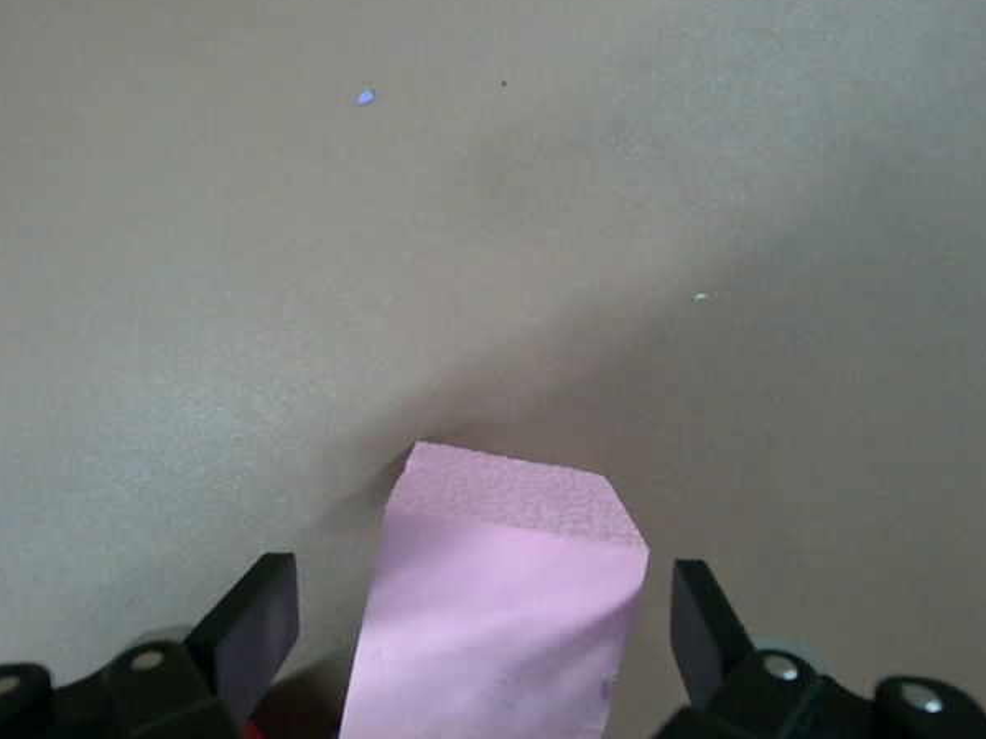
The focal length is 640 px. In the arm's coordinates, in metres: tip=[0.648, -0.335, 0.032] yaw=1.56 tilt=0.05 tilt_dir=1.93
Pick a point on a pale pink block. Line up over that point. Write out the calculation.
Pale pink block: at (496, 599)
Spot straight below the gripper: (485, 592)
Offset right in the image ≈ 0.004 m
Offset up in the image ≈ 0.010 m
Image right, in the arm's axes = (cos(yaw), sin(yaw)) = (cos(1.56), sin(1.56)) = (0.011, 1.000)
Image up, in the arm's axes = (-sin(yaw), cos(yaw)) = (-1.000, 0.011)
Move = offset right × image right + offset up × image up = 0.004 × (0.011, 1.000) + 0.010 × (-1.000, 0.011) = (-0.010, 0.004) m
New position = tip + move = (0.648, -0.335) + (-0.010, 0.004) = (0.638, -0.331) m
Distance to move = √((-0.010)² + 0.004²) = 0.011 m
Lined up to begin with (within 0.02 m)? 0.011 < 0.02, so yes
